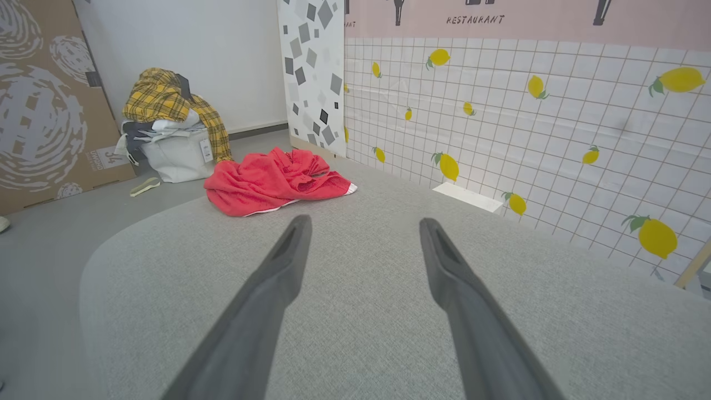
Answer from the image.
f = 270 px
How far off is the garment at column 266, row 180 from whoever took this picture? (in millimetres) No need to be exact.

~458 mm.

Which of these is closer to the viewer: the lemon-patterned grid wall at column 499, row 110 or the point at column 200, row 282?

The point at column 200, row 282.

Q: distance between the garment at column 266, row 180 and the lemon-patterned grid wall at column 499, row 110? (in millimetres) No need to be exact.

~724 mm.

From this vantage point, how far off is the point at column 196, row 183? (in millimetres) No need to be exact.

~1398 mm.

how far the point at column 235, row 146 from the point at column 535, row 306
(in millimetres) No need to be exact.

~1902 mm.

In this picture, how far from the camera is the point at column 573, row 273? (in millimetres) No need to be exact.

~315 mm.

